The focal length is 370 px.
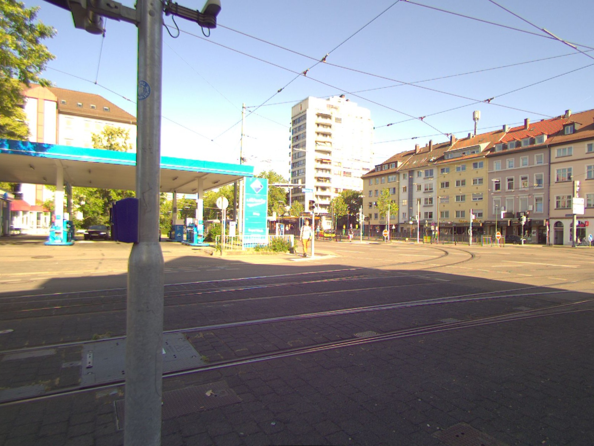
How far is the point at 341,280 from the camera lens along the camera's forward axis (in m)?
9.17

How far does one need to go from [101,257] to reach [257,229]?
7775mm

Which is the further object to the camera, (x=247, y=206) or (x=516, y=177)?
(x=516, y=177)

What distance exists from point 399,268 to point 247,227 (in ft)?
32.4

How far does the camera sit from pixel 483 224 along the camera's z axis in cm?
6292

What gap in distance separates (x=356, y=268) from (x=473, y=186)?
201 feet

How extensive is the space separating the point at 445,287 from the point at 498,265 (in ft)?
21.4

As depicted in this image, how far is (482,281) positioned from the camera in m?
9.37

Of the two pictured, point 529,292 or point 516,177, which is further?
point 516,177

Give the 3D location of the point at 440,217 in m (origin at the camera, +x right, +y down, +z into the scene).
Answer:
(28.15, -1.06, 70.81)

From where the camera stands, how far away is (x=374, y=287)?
8086 mm

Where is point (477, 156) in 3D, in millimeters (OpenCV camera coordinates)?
(32030, -11306, 64312)

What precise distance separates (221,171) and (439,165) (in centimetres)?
5867

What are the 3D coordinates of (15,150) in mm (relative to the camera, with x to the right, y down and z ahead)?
(-13827, -3405, 18287)

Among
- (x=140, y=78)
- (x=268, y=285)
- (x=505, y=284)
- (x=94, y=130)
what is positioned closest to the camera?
(x=140, y=78)

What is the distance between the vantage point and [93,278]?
939 cm

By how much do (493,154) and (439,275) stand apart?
6033 cm

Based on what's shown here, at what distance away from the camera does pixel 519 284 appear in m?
9.10

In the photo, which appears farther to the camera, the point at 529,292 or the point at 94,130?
the point at 94,130

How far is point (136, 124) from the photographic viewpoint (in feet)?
5.27

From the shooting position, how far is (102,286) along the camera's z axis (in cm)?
806

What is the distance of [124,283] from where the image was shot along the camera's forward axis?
8.49 m

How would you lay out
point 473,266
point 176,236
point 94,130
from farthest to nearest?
1. point 94,130
2. point 176,236
3. point 473,266
